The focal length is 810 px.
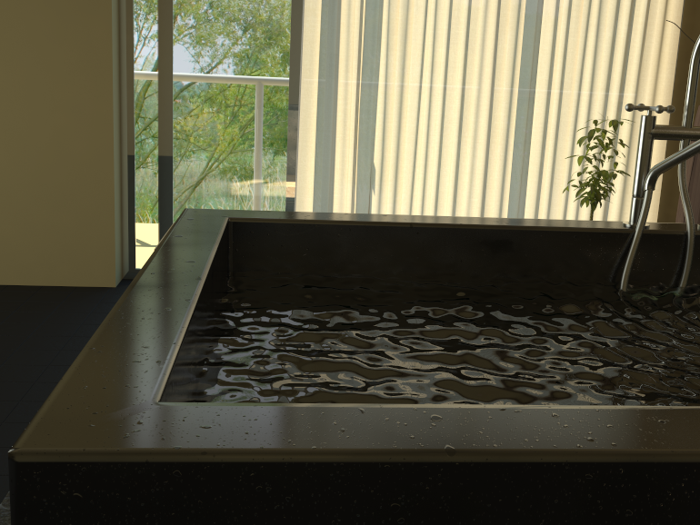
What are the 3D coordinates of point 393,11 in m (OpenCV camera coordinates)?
(0.19, -1.12, 3.57)

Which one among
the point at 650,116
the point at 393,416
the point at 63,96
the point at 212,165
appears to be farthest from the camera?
the point at 212,165

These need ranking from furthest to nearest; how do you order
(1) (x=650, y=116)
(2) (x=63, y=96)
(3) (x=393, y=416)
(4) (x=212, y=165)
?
(4) (x=212, y=165)
(2) (x=63, y=96)
(1) (x=650, y=116)
(3) (x=393, y=416)

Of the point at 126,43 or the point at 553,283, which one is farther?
the point at 126,43

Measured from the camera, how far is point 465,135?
12.2 feet

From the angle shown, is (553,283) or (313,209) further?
(313,209)

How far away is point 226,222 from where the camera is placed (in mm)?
1498

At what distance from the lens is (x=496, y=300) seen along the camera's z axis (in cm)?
148

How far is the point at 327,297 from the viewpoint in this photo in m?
1.45

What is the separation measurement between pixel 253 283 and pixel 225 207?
2.47 metres

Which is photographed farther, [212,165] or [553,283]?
[212,165]

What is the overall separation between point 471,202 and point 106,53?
1789 mm

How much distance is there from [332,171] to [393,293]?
2282mm

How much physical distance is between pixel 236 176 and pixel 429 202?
938 mm

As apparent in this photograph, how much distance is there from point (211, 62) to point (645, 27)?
2.02m

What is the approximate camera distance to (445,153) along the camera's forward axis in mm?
3729

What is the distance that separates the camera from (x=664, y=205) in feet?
12.9

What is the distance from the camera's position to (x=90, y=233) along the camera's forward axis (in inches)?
147

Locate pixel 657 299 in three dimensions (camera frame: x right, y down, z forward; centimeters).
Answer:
(59, 7, 154)

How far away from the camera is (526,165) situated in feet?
12.4

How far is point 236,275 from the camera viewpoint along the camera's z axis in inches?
61.6

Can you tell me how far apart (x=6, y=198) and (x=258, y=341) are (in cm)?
288

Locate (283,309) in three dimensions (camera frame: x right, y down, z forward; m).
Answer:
(-0.11, 0.08, 1.36)
